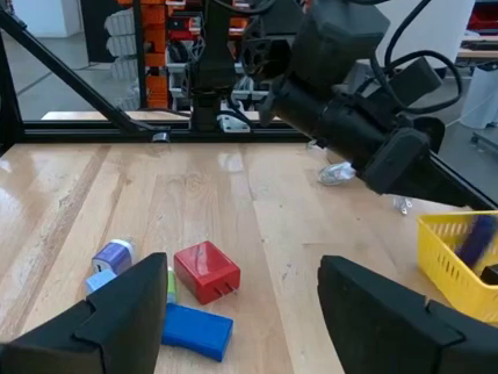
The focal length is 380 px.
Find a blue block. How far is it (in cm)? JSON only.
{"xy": [196, 330], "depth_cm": 31.9}
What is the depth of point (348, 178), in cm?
55.2
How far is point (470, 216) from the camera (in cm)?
39.9
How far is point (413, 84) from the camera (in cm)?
34.2
